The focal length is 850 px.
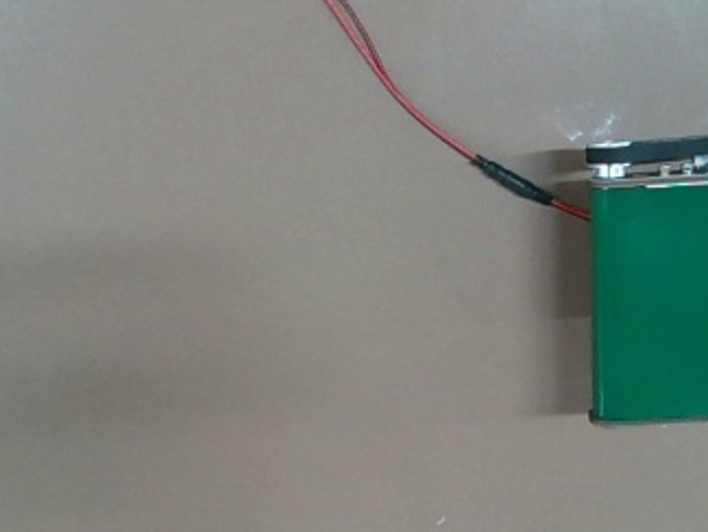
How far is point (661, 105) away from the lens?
56.8 cm

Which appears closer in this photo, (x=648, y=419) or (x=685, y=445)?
(x=648, y=419)

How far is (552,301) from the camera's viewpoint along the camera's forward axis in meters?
0.597

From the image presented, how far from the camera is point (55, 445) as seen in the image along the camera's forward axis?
2.038 ft

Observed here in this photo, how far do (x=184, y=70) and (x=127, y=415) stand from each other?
9.92 inches

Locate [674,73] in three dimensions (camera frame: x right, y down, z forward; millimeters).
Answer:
(212, -128, 563)

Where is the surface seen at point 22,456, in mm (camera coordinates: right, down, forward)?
(-247, 142, 623)

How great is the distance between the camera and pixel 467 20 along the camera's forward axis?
556 millimetres

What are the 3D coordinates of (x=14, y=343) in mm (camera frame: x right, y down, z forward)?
(-247, 56, 605)

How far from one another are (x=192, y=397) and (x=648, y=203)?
0.338 metres

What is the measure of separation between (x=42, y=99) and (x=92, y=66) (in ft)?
0.138

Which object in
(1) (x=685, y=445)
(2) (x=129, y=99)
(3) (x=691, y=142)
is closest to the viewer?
(3) (x=691, y=142)

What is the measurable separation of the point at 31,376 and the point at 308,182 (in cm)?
24.8

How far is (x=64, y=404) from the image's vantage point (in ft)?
2.016

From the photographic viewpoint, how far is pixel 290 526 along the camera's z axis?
63.5cm

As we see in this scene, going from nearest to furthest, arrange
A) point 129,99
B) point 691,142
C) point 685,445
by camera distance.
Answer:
point 691,142
point 129,99
point 685,445

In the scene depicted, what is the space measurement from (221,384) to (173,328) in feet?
0.177

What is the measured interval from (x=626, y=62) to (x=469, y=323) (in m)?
0.206

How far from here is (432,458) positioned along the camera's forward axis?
0.623 meters

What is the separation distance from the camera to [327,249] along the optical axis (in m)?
0.590

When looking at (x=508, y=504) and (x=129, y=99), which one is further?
(x=508, y=504)

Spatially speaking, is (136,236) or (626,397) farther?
(136,236)

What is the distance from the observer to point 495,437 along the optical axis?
0.620 metres
